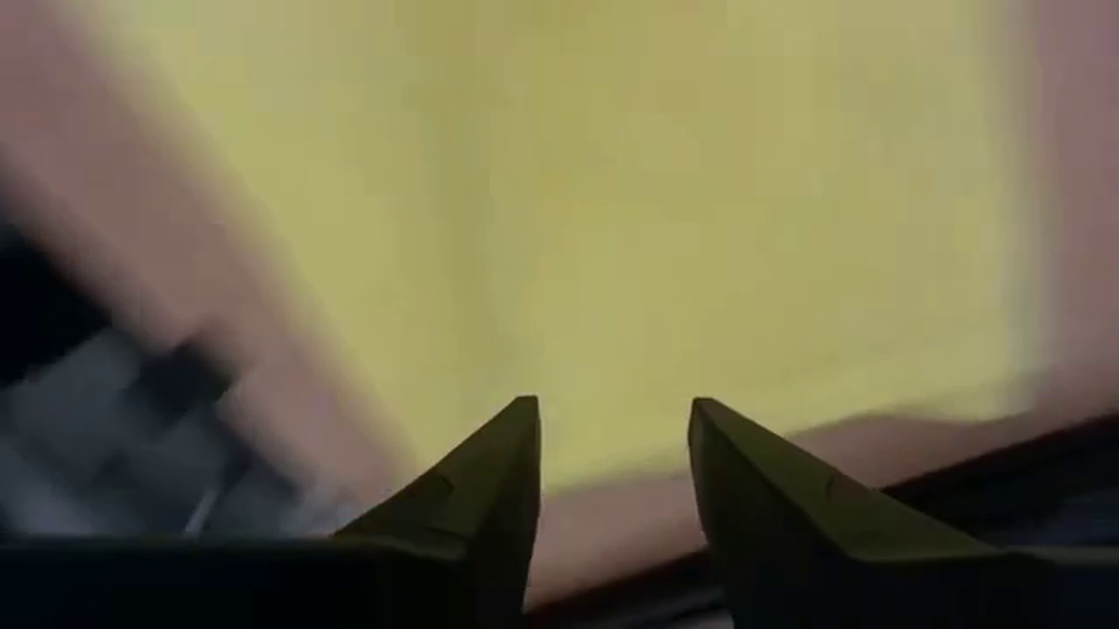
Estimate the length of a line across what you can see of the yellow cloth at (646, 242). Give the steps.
Actual span ~ 24.4 cm
Opposite edges: (270, 242), (1016, 242)
Apparent span = 1016 - 270 = 746 px
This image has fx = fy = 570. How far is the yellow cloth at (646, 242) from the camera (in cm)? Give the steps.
Depth = focal length * actual span / apparent span = 570 * 24.4 / 746 = 18.6 cm
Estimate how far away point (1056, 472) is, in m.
0.191
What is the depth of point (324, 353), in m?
0.227
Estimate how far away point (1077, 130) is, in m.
0.151
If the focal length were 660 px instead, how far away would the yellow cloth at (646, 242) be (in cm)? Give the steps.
Depth = focal length * actual span / apparent span = 660 * 24.4 / 746 = 21.6 cm
